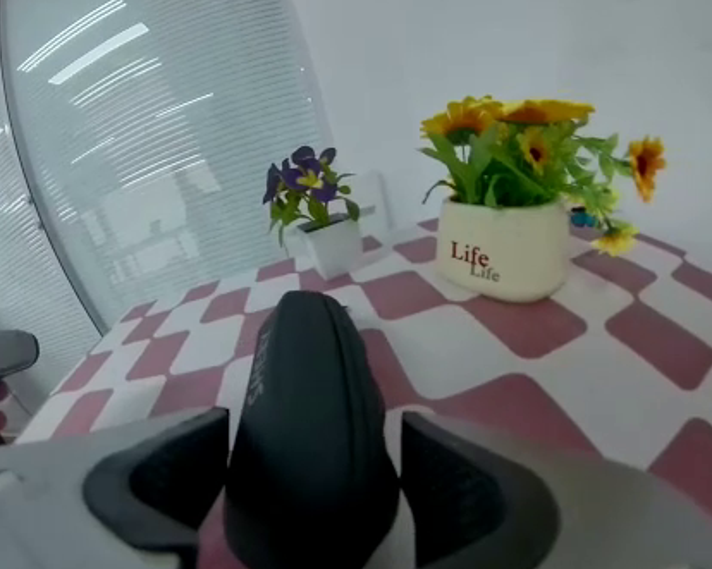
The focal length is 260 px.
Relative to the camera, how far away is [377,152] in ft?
2.509

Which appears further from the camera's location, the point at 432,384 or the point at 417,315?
the point at 417,315

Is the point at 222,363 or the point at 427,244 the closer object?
the point at 222,363

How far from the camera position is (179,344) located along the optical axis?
0.248m

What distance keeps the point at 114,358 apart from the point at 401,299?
36.0 cm

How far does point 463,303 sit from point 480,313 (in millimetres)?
20

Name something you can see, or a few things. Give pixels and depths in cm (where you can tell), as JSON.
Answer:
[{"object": "case", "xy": [306, 428]}, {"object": "flower pot", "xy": [504, 251], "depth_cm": 19.4}]

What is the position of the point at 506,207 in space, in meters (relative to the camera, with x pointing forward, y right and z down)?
(0.186, 0.116, -0.058)

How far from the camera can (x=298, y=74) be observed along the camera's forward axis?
0.635m

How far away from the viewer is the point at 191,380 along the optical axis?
19.1cm

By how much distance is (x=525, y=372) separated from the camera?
0.479ft

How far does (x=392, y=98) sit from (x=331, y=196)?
0.667 meters

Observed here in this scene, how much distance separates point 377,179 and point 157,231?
2.426ft

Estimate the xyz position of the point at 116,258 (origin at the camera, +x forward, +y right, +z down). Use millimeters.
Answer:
(677, -832, -93)

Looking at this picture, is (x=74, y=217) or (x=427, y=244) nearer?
(x=427, y=244)

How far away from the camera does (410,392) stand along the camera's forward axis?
153 millimetres

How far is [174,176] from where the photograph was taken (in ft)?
2.121

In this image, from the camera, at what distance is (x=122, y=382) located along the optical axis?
0.642 feet
